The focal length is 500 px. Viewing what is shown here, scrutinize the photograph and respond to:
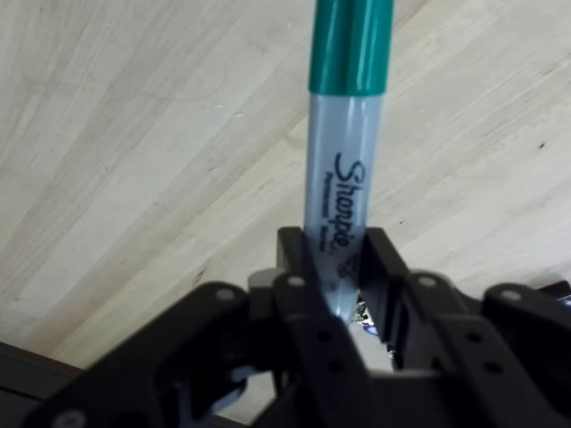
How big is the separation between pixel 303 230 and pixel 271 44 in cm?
20.4

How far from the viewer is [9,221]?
1.526 feet

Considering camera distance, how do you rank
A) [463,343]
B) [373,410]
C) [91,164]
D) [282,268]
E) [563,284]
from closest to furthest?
1. [373,410]
2. [463,343]
3. [282,268]
4. [91,164]
5. [563,284]

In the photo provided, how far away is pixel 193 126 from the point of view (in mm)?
378

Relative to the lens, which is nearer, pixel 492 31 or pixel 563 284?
pixel 492 31

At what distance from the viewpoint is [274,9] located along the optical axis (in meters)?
0.312

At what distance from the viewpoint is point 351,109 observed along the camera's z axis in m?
0.140

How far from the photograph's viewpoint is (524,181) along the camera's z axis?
42.2cm

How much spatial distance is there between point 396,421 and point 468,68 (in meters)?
0.306

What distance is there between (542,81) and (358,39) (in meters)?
0.272

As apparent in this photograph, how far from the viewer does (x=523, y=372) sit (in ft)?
0.304

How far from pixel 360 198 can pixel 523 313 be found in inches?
2.10

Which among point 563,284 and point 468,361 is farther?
point 563,284

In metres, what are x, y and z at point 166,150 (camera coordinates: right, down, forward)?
(-0.096, -0.051, 0.396)

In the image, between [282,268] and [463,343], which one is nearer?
[463,343]

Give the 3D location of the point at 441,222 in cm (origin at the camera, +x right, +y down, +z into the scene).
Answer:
(13.7, 0.8, 45.9)

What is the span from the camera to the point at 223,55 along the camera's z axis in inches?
13.16

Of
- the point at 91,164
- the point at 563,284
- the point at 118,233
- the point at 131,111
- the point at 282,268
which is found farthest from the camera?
the point at 563,284

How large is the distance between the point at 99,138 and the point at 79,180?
2.23 inches

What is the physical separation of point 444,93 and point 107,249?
341mm

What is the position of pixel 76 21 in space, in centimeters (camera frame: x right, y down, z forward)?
(-13.6, -12.6, 31.6)

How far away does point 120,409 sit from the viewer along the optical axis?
0.083 meters

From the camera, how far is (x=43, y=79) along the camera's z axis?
13.71 inches
